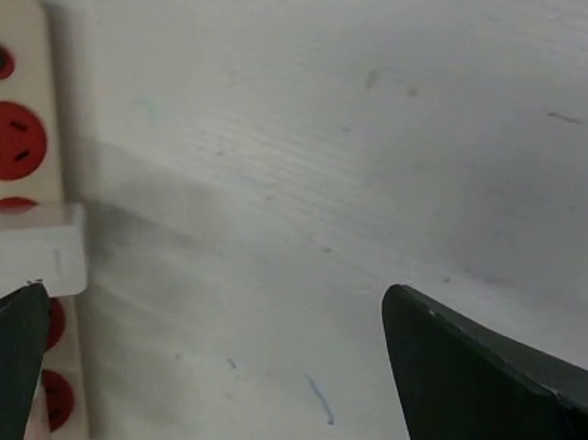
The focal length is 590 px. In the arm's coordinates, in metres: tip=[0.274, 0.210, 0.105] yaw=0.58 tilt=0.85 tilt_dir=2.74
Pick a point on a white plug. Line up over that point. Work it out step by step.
White plug: at (12, 255)
Spot straight below the gripper: (347, 231)
Error right in the picture ≈ -0.110 m
Error up in the picture ≈ -0.009 m
Picture right, in the arm's axes = (cos(yaw), sin(yaw)) = (cos(0.58), sin(0.58)) = (0.836, 0.548)
Picture up, in the arm's axes = (-sin(yaw), cos(yaw)) = (-0.548, 0.836)
Move = error right * picture right + error up * picture up = -0.110 * (0.836, 0.548) + (-0.009) * (-0.548, 0.836) = (-0.087, -0.068) m
Target = tip + move = (0.274, 0.210) + (-0.087, -0.068) = (0.187, 0.142) m
Distance to move = sqrt((-0.087)^2 + (-0.068)^2) = 0.110 m
Lined up already (within 0.02 m)? 0.110 >= 0.02, so no
